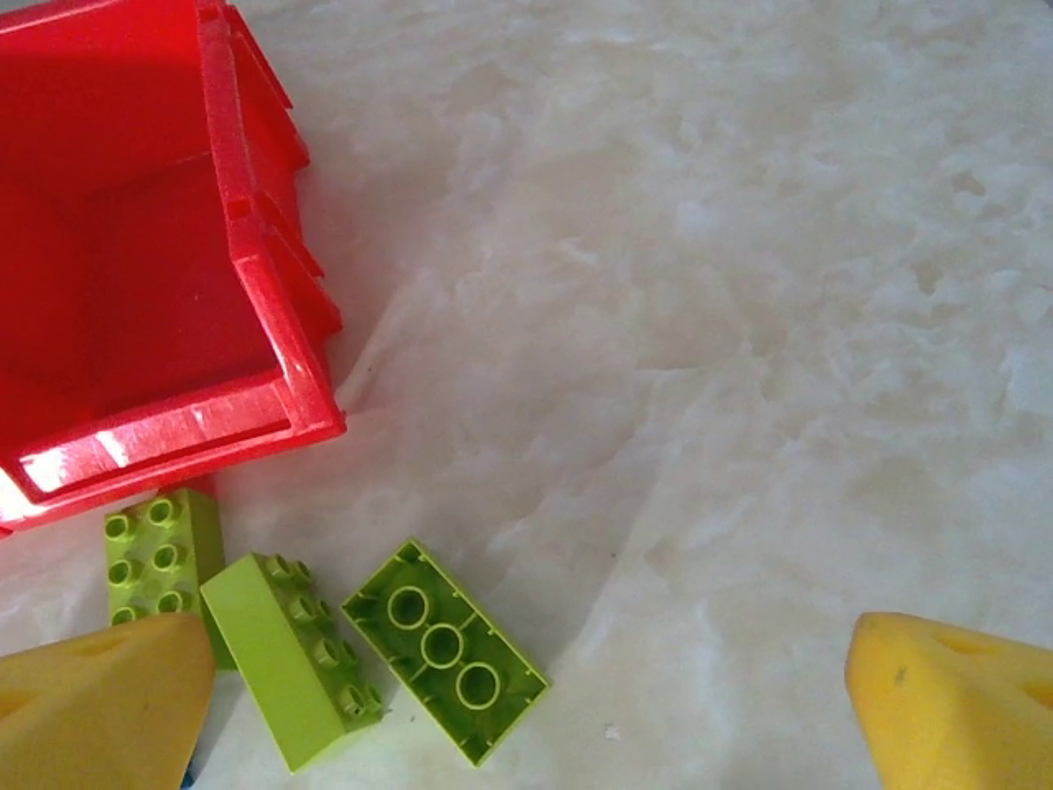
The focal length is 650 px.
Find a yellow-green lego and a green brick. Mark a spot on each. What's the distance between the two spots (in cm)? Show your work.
Yellow-green lego: pixel (166, 539), depth ≈ 22.0 cm
Green brick: pixel (436, 641), depth ≈ 20.3 cm
Difference across the image ≈ 9.9 cm
Depth difference = 22.0 − 20.3 = 1.7 cm
Total distance = √(difference across the image² + depth difference²) = √(9.9² + 1.7²) = 10.0 cm
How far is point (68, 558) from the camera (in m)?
0.24
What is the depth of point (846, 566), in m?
0.21
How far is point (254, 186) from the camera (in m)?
0.20
